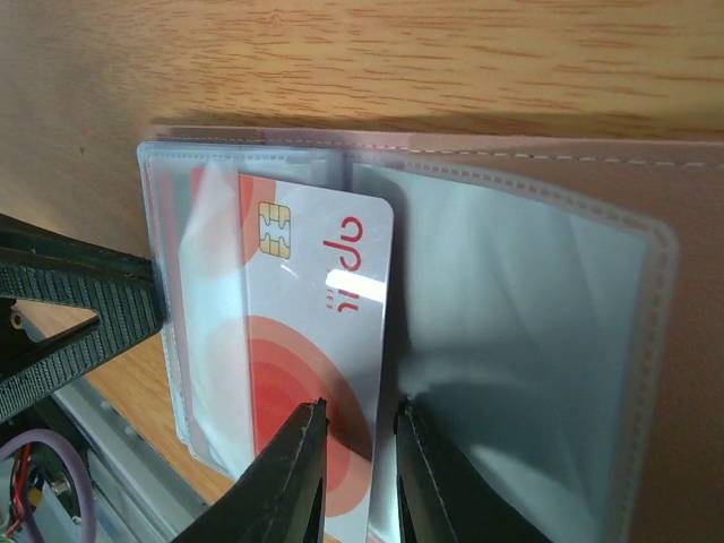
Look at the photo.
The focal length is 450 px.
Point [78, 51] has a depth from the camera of 16 centimeters.
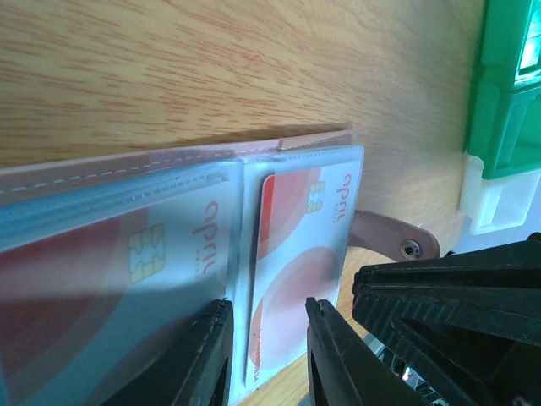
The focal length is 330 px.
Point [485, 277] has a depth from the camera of 13 centimeters.
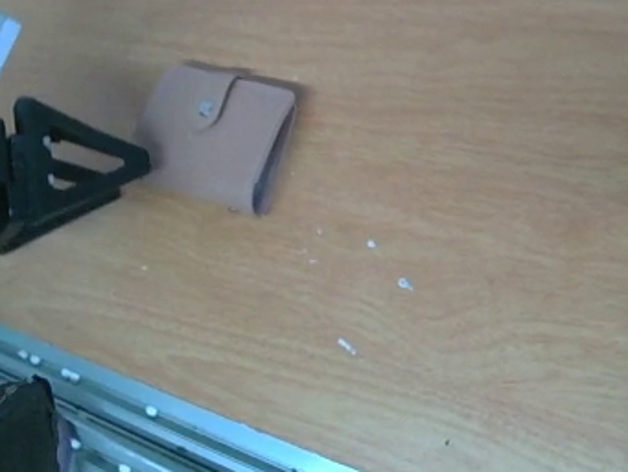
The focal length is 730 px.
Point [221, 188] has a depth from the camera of 43 centimeters.
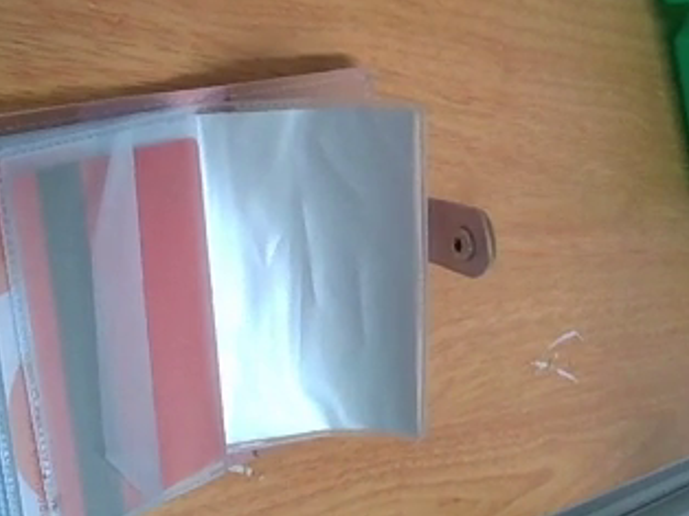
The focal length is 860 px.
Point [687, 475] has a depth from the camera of 58 centimeters.
